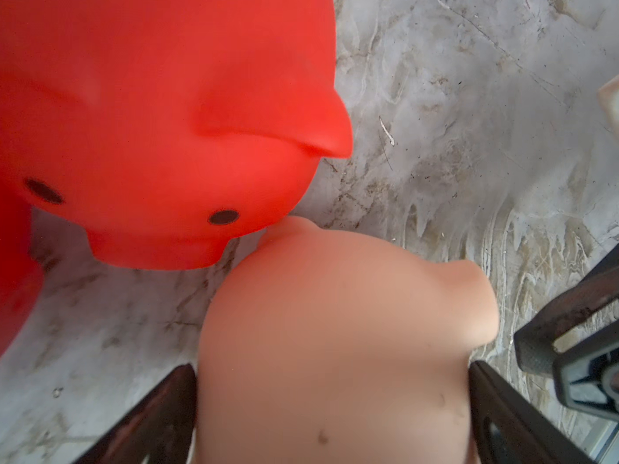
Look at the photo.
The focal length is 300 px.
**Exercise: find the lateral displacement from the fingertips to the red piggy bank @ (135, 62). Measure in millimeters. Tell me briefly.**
Close to 38 millimetres to the left.

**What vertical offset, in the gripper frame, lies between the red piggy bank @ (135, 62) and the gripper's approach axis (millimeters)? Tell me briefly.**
86 millimetres up.

